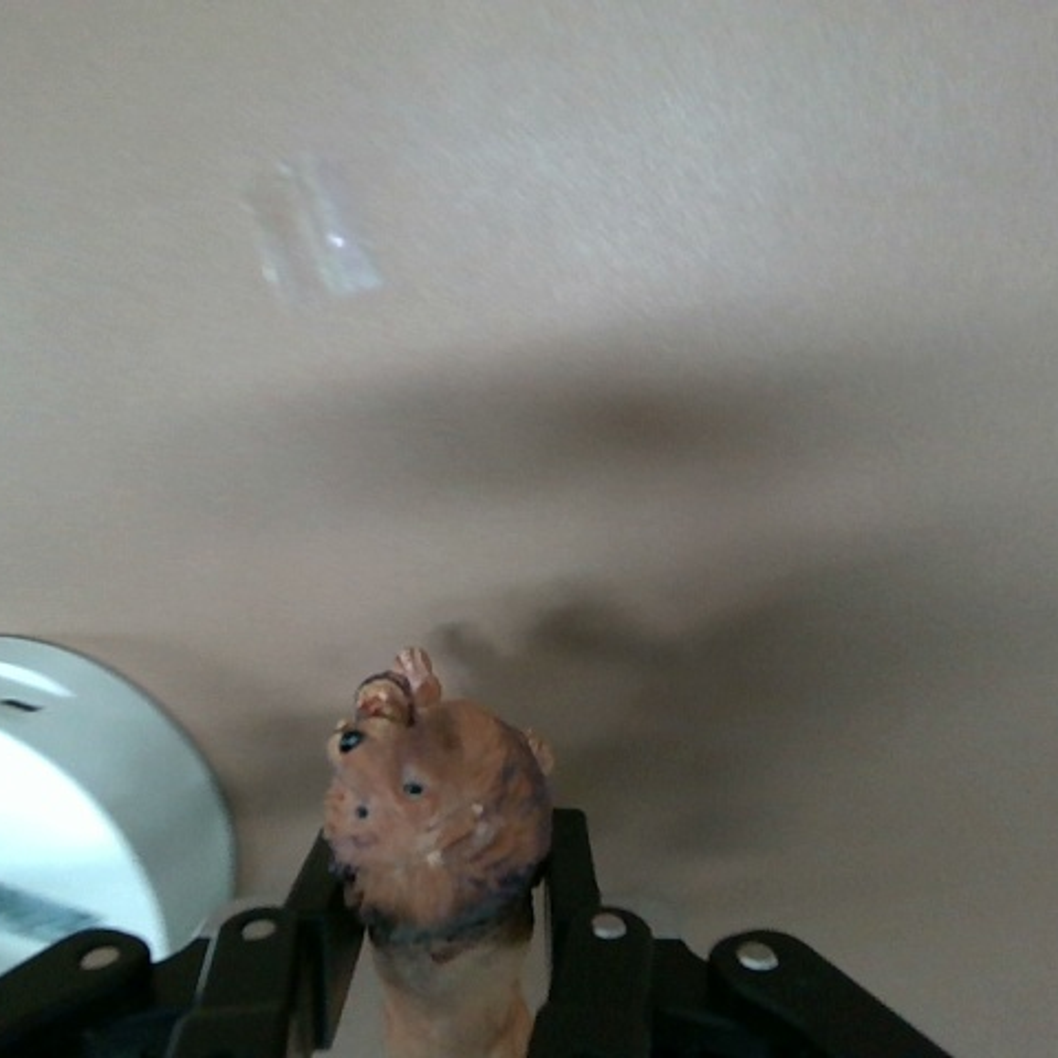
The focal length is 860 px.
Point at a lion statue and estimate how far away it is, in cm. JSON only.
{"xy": [433, 838], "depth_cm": 12.0}
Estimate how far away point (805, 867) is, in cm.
20.6
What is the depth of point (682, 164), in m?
0.17
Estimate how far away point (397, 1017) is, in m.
0.14
